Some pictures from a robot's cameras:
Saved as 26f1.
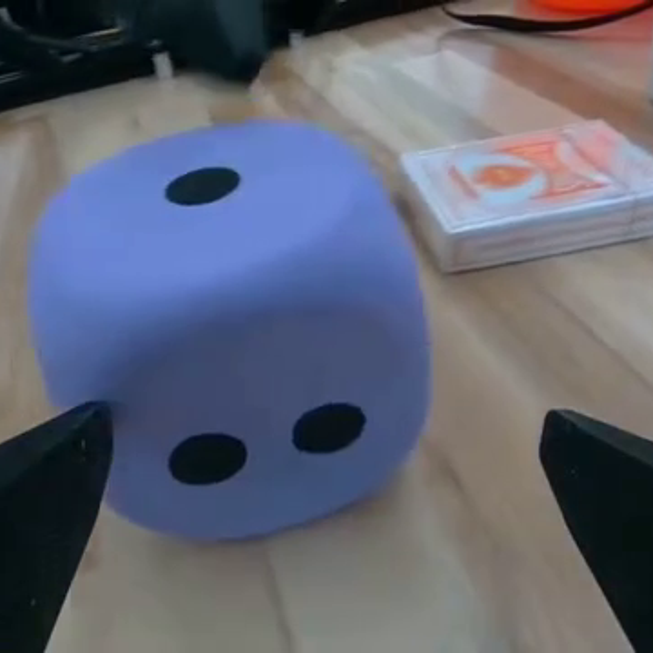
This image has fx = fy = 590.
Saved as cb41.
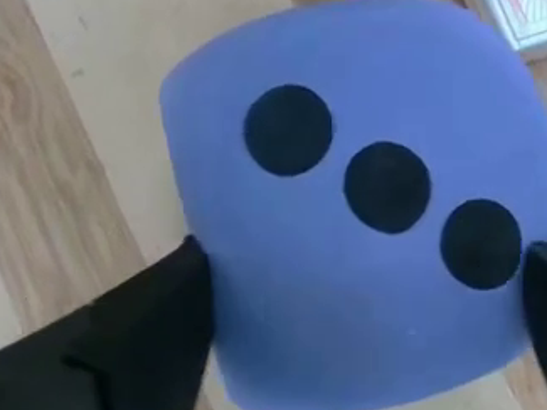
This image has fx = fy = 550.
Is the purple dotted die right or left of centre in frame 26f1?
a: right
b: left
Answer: b
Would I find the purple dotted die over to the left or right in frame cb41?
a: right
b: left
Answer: a
